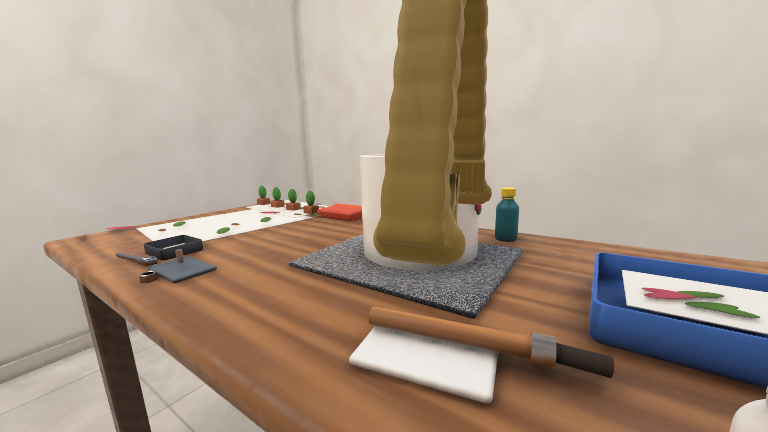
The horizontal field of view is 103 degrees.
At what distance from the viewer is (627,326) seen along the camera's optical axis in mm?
294

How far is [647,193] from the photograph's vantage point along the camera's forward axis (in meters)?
1.414

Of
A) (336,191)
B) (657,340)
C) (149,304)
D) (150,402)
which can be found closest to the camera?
(657,340)

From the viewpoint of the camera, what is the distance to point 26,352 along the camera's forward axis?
1.411 m

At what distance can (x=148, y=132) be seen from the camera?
1.708 m

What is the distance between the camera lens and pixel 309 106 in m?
2.512

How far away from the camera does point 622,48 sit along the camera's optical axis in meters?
1.367

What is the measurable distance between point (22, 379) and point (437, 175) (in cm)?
214.9

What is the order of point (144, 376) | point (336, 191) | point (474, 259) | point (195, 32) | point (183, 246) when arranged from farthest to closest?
point (336, 191)
point (195, 32)
point (144, 376)
point (183, 246)
point (474, 259)

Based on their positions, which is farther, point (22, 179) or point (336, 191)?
point (336, 191)

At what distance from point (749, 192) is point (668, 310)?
1512mm

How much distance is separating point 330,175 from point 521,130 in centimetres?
146.8

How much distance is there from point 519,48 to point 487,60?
0.540 ft

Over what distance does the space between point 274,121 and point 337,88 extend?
54.1 centimetres

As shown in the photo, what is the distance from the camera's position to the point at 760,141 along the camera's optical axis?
1193 millimetres

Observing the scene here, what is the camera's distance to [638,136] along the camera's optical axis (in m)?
1.394

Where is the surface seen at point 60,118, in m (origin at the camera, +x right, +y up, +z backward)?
(-1.495, 0.451, -1.427)

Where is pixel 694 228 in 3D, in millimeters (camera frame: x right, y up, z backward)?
(1355, -55, -1347)

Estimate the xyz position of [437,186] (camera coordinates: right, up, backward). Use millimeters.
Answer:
(22, 12, -129)

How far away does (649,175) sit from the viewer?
139.8 centimetres

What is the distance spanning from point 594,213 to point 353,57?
1799mm

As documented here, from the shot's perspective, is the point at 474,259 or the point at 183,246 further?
the point at 183,246

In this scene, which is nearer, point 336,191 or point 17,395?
point 17,395
